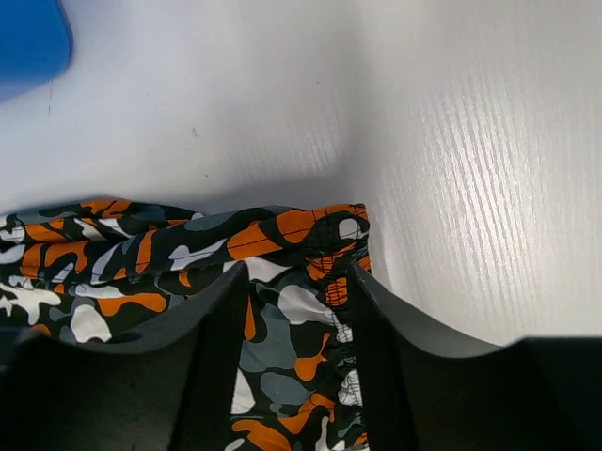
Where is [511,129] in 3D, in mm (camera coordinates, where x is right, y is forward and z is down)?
(109, 191, -50)

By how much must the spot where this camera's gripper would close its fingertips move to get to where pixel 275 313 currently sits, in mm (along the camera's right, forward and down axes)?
(-12, 48, 29)

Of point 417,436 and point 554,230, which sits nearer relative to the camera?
point 417,436

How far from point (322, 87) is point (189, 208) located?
0.394ft

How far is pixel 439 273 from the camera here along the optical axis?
225mm

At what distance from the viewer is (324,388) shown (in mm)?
216

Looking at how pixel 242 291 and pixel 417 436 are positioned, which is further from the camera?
pixel 242 291

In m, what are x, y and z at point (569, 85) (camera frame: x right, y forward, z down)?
(0.131, 0.179, -0.069)

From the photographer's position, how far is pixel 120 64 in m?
0.234

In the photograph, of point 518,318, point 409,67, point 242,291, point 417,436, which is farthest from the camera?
point 518,318

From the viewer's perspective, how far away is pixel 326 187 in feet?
0.740

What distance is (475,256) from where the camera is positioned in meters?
0.216

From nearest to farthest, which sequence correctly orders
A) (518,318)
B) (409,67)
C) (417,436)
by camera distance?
(417,436) → (409,67) → (518,318)

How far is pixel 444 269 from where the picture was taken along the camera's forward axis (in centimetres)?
22.3

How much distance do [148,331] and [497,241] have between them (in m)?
0.196

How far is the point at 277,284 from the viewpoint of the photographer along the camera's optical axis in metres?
0.192

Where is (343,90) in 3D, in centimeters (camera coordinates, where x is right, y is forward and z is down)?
(2.3, 20.6, -7.5)

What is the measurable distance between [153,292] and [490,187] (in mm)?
214

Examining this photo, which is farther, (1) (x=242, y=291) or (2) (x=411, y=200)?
(2) (x=411, y=200)

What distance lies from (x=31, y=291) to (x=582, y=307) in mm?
381

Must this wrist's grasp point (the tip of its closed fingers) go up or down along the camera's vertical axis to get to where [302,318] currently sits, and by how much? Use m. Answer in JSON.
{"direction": "down", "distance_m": 0.031}

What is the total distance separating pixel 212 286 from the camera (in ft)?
0.374

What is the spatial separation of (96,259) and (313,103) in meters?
0.175

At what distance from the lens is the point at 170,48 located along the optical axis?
223 mm

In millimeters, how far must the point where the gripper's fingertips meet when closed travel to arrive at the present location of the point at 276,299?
51

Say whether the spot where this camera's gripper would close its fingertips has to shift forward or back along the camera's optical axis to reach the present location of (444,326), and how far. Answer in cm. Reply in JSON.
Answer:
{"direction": "back", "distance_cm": 6.6}

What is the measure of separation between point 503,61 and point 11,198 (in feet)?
1.172
